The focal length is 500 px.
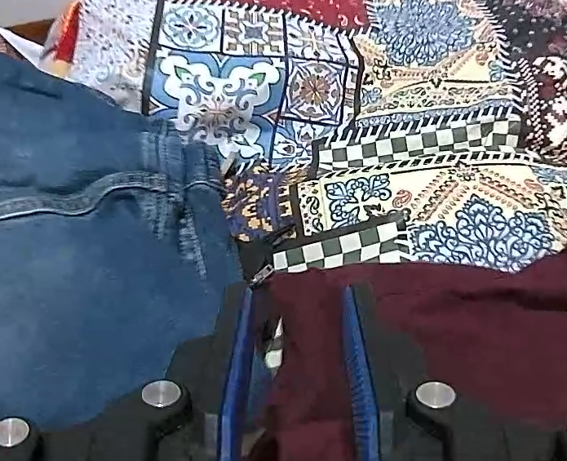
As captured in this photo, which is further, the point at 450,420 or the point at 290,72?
the point at 290,72

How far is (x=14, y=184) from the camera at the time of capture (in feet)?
0.857

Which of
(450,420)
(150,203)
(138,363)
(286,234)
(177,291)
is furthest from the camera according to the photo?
(286,234)

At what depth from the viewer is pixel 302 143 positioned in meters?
0.483

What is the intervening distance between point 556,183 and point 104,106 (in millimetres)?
355

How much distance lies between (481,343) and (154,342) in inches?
7.03

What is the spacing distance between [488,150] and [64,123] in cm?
36.3

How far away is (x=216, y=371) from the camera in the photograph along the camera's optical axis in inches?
3.46

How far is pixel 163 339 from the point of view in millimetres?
207

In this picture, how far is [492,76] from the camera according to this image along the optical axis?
1.565ft

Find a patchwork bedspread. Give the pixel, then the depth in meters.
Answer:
[380, 72], 0.519 meters

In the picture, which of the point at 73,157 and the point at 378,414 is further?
the point at 73,157

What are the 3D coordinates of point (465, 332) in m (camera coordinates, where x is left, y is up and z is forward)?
(-0.103, -0.060, 0.271)

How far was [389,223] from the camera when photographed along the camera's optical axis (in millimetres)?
365

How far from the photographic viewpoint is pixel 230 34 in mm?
486

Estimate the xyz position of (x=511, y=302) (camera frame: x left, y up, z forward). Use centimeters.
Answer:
(-13.7, -4.6, 28.1)

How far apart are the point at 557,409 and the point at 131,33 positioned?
0.476 m

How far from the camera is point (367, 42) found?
537mm
